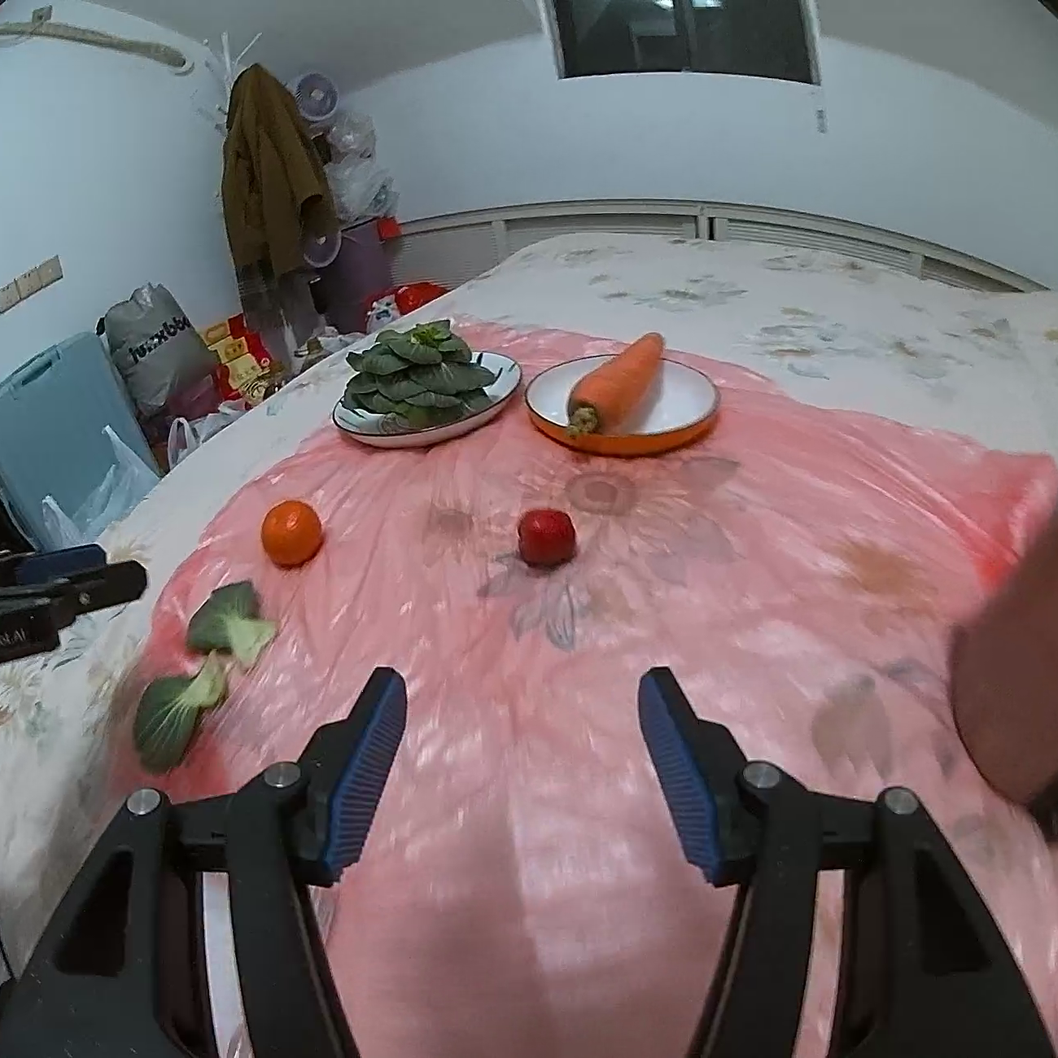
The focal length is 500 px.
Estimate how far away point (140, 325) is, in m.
1.023
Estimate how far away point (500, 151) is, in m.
1.496
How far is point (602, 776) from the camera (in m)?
0.197
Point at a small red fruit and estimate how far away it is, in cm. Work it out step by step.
Position in the image: (547, 538)
Edges: (518, 537), (575, 537)
Size in the image = 575 − 518 = 57 px
Actual size ≈ 3.3 cm
Distance = focal length × actual size / size in the image = 500 × 3.3 / 57 = 28.9 cm
